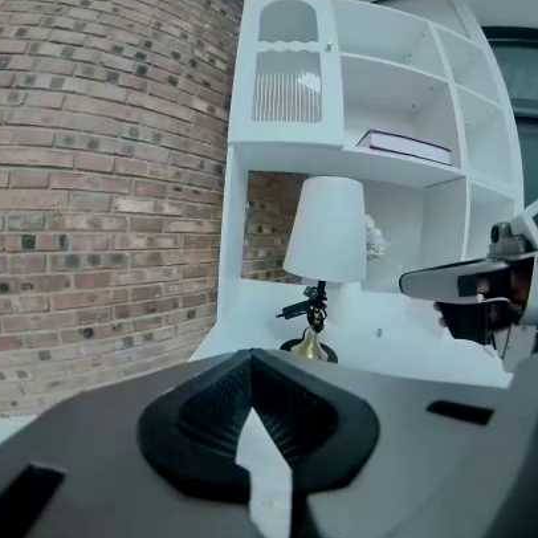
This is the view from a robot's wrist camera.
the white shade width, estimated	12 cm
the white shade range from camera	31 cm
distance camera to the book	42 cm
